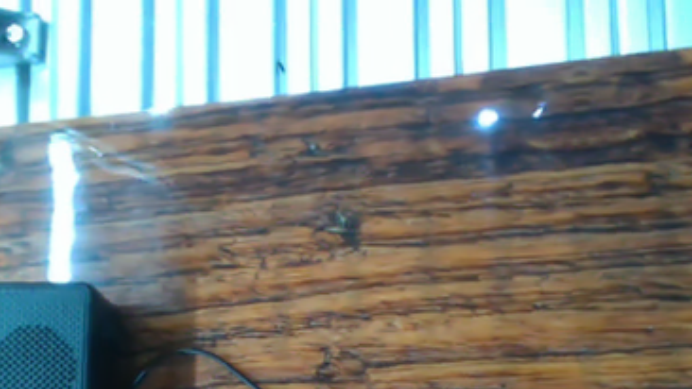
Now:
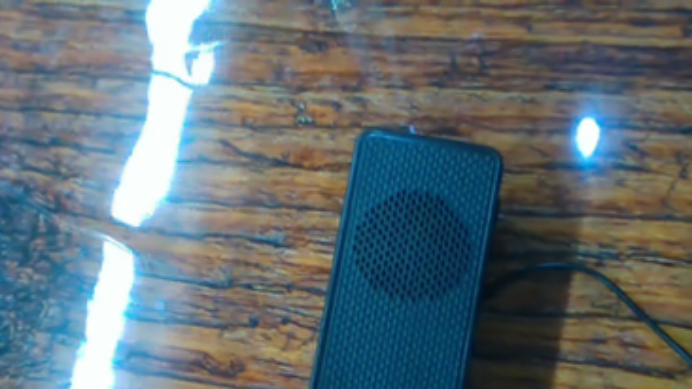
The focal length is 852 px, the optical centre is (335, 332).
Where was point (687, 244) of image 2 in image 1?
[273, 318]
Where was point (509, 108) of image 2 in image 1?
[134, 233]
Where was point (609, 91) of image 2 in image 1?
[203, 209]
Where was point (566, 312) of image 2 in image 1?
[195, 386]
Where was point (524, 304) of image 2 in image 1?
[165, 385]
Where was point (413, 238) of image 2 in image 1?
[32, 362]
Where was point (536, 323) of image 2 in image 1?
out of view
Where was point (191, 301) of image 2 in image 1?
out of view
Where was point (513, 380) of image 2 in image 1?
out of view
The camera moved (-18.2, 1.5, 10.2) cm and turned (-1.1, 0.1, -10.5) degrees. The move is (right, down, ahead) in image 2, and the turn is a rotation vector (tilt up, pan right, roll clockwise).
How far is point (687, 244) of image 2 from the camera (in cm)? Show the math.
Match in image 1: (273, 318)
Lens distortion: small
With the camera's turn undone = (273, 318) rotated by (1.1, -0.1, 10.5) degrees = (277, 291)
Disparity in x = 277 - 687 = -410 px
Pixels from centre = 277 - 335 = -58 px
Depth = (focal length · move right - pixels from centre · move ahead) / disparity = (852 · (-18.2) - (-58) · 10.2) / (-410) = (-15506.4 - (-591.6)) / (-410) = -14914.8 / (-410) = 36.4 cm
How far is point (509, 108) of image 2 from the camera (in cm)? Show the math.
Match in image 1: (134, 233)
Lens distortion: small
With the camera's turn undone = (134, 233) rotated by (1.1, -0.1, 10.5) degrees = (155, 181)
Disparity in x = 155 - 509 = -354 px
Pixels from centre = 155 - 335 = -180 px
Depth = (focal length · move right - pixels from centre · move ahead) / disparity = (852 · (-18.2) - (-180) · 10.2) / (-354) = (-15506.4 - (-1836)) / (-354) = -13670.4 / (-354) = 38.6 cm
